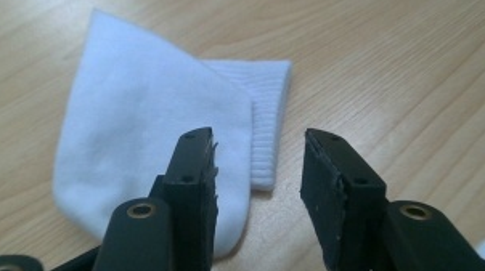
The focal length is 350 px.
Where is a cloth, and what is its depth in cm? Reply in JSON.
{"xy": [151, 93], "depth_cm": 16.2}
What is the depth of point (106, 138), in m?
0.147
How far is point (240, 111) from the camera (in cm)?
16.1
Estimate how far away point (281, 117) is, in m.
0.170
